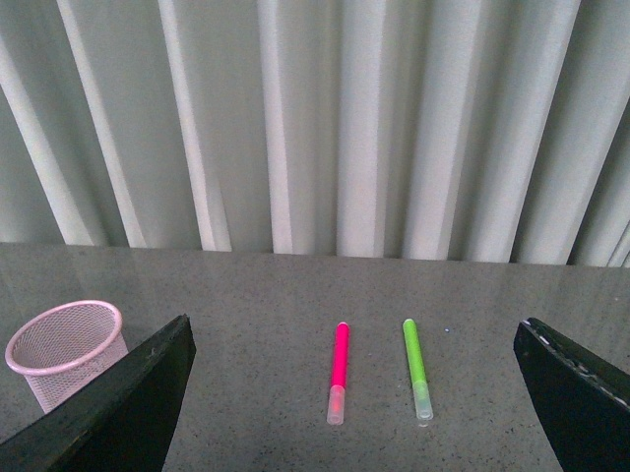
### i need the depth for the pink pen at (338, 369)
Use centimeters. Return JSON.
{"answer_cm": 42.1}

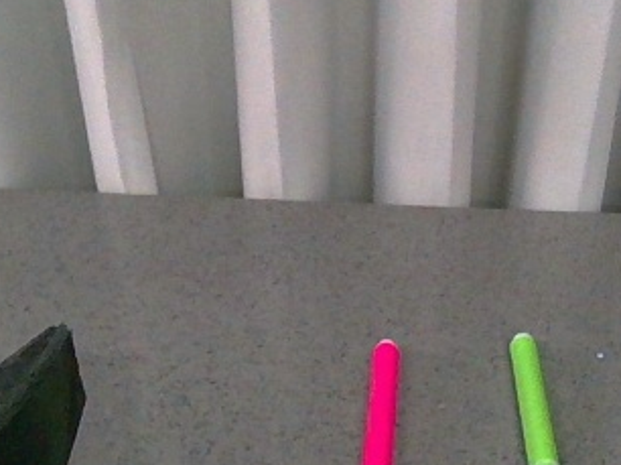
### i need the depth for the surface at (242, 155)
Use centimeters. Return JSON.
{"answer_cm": 65.6}

